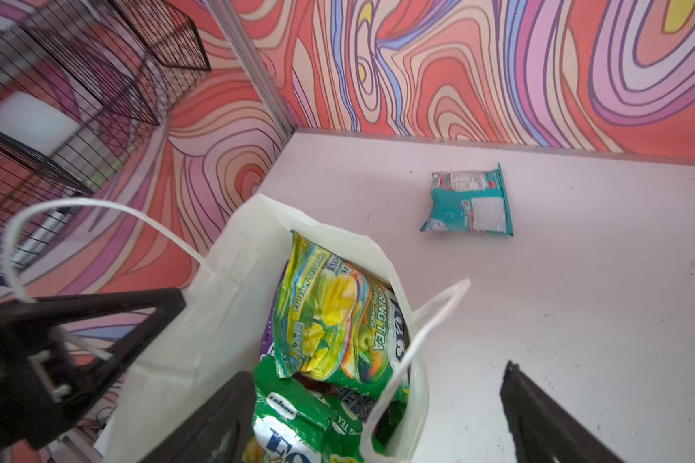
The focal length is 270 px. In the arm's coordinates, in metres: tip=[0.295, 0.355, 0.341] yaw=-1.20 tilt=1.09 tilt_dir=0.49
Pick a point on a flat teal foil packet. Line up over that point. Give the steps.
Flat teal foil packet: at (467, 203)
Going straight down, the gripper lands at: (432, 423)
Gap right in the image ≈ 0.094 m
Gap up in the image ≈ 0.291 m
Image right, in the arm's axes = (cos(yaw), sin(yaw)) = (cos(-1.20), sin(-1.20)) = (0.362, -0.932)
Image up, in the arm's axes = (-sin(yaw), cos(yaw)) = (0.932, 0.362)
Move = gap right × image right + gap up × image up = 0.094 × (0.362, -0.932) + 0.291 × (0.932, 0.362) = (0.305, 0.018) m
Target = tip + move = (0.295, 0.355) + (0.305, 0.018) = (0.600, 0.373) m
Distance to move = √(0.305² + 0.018²) = 0.306 m
Lined up already (within 0.02 m)? 0.306 ≥ 0.02, so no
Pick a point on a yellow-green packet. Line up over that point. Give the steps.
Yellow-green packet: at (333, 316)
Going straight down, the gripper lands at: (432, 423)
Gap right in the image ≈ -0.068 m
Gap up in the image ≈ 0.067 m
Image right, in the arm's axes = (cos(yaw), sin(yaw)) = (cos(-1.20), sin(-1.20)) = (0.362, -0.932)
Image up, in the arm's axes = (-sin(yaw), cos(yaw)) = (0.932, 0.362)
Move = gap right × image right + gap up × image up = -0.068 × (0.362, -0.932) + 0.067 × (0.932, 0.362) = (0.038, 0.088) m
Target = tip + move = (0.295, 0.355) + (0.038, 0.088) = (0.333, 0.443) m
Distance to move = √(0.038² + 0.088²) = 0.096 m
Lined up already (within 0.02 m)? 0.096 ≥ 0.02, so no
